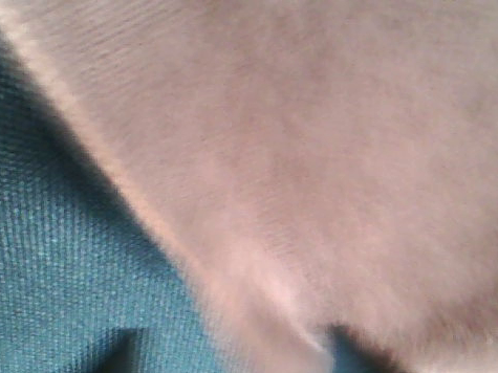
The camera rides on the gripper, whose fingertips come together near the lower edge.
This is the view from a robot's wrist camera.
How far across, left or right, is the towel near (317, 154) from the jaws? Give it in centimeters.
right by 2.2 centimeters
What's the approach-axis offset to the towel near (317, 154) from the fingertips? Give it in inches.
0.9 inches
